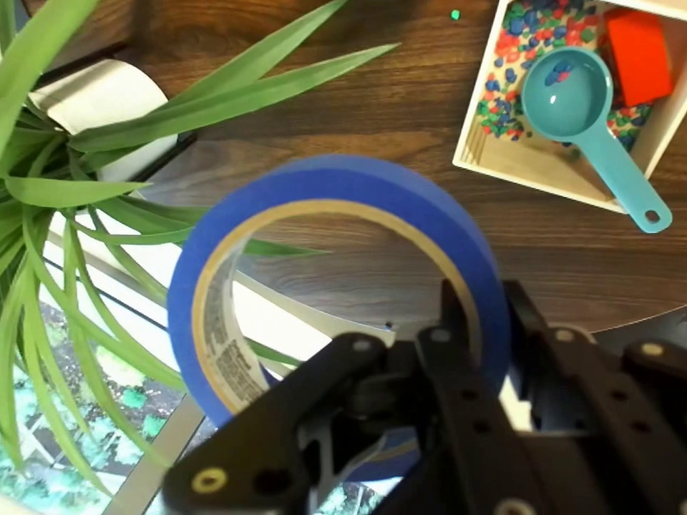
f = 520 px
<question>which of point (x=459, y=488) and point (x=376, y=443) does the camera see from farther away</question>
<answer>point (x=376, y=443)</answer>
<question>Camera distance of point (x=239, y=91), in m?</question>
<answer>0.302</answer>
<question>camera to point (x=600, y=412) distance pls
Measure in m.</question>
<answer>0.091</answer>
<question>what's the real distance point (x=242, y=473) to point (x=681, y=64)
Measure in m.</question>
<answer>0.381</answer>
<question>Tell me which of point (x=681, y=64) and point (x=242, y=473) is more distant from the lens.</question>
<answer>point (x=681, y=64)</answer>
